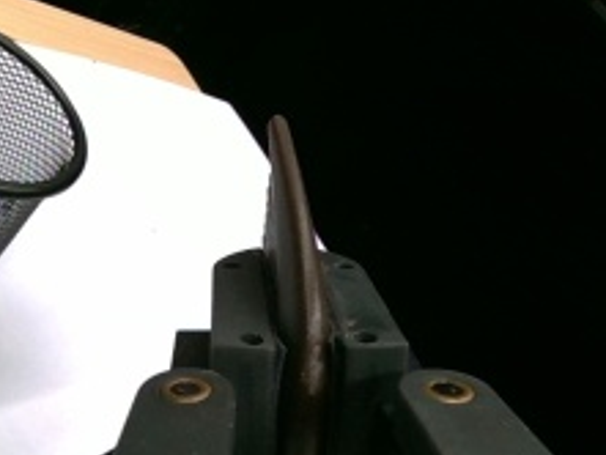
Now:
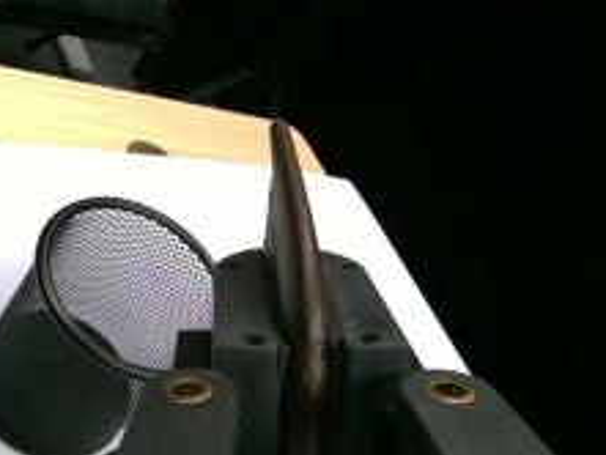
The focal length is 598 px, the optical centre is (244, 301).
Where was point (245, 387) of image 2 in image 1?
on the gripper
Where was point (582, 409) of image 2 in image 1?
[457, 350]
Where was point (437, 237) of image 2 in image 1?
[321, 192]
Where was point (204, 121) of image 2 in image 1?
[70, 25]
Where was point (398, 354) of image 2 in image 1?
on the gripper
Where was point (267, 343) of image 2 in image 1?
on the gripper
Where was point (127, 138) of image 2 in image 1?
out of view
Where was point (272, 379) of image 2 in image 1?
on the gripper
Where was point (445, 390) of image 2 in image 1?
on the gripper
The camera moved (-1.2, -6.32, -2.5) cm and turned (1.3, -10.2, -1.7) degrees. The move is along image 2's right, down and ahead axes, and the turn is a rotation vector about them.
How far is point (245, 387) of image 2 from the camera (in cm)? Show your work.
Match in image 1: it moves with the camera, so can't triangulate
Depth by eye ~ 8.4 cm
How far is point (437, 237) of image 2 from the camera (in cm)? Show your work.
Match in image 1: (321, 192)
Lens distortion: small
Without the rotation = (321, 192) rotated by (-1.3, 10.2, 1.7) degrees = (436, 206)
Disparity in y = 206 - 237 = -31 px
Pixels from centre = 206 - 301 = -95 px
Depth = (focal length * move down - pixels from centre * move ahead) / disparity = (598 * (-6.32) - (-95) * (-2.5)) / (-31) = (-3779.36 - 237.5) / (-31) = -4016.86 / (-31) = 129.6 cm
